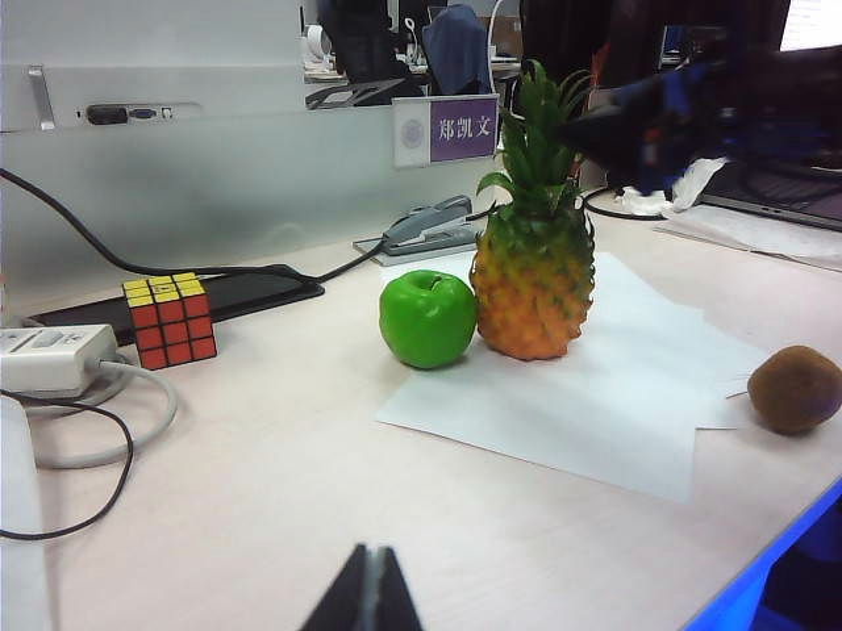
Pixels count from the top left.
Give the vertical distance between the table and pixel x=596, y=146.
About 18.2 centimeters.
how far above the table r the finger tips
About 17.3 centimeters.
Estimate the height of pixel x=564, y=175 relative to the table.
About 15.0 centimeters.
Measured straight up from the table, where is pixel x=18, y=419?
About 3.2 centimeters.
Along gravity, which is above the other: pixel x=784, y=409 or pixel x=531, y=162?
Pixel x=531, y=162.
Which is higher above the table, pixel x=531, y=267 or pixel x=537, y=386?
Pixel x=531, y=267.
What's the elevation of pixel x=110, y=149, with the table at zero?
About 13.6 centimeters.
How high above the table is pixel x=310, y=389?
About 0.0 centimeters.
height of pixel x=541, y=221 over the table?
About 11.7 centimeters.
